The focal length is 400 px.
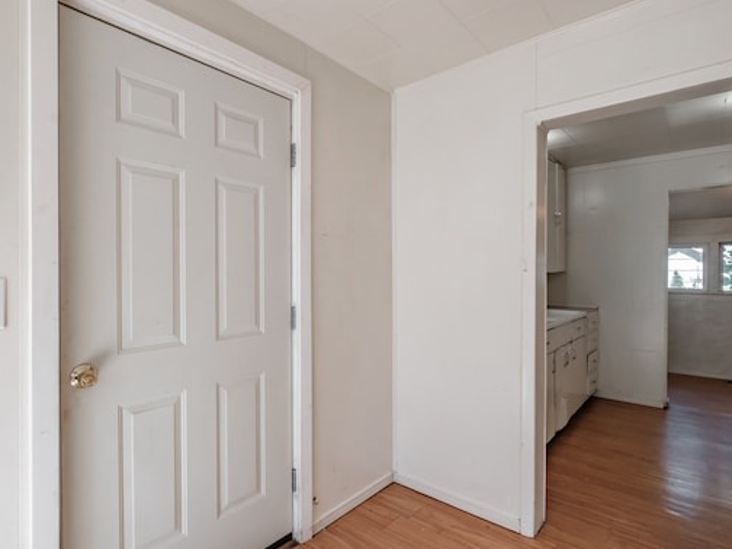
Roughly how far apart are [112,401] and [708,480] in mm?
3352

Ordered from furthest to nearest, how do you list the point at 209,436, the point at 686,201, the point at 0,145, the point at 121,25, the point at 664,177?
the point at 686,201
the point at 664,177
the point at 209,436
the point at 121,25
the point at 0,145

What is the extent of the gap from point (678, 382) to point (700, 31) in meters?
4.66

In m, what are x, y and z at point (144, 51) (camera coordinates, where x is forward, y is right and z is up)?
(1.38, -0.79, 0.79)

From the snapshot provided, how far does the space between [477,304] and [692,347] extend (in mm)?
4790

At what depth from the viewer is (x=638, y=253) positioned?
408 cm

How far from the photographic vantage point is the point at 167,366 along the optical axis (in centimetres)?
145

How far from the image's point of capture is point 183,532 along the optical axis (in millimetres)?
1500

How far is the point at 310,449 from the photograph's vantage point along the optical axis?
1931 mm

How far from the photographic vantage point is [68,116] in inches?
47.5

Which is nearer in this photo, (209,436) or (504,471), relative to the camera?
(209,436)

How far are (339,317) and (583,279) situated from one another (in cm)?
342

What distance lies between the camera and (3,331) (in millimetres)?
1082

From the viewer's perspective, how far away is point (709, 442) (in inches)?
123

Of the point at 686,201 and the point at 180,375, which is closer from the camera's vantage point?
the point at 180,375

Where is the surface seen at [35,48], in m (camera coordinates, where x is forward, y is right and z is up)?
(1.10, -0.95, 0.65)

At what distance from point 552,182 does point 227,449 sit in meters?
3.68

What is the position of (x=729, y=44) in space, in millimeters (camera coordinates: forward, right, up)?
(1532, 1373, 871)

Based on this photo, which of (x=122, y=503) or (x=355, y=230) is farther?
(x=355, y=230)

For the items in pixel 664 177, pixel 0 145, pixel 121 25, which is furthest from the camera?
pixel 664 177

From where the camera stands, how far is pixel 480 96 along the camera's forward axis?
2.15 metres

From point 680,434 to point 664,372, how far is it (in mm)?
816

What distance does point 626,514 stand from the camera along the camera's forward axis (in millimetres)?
2164
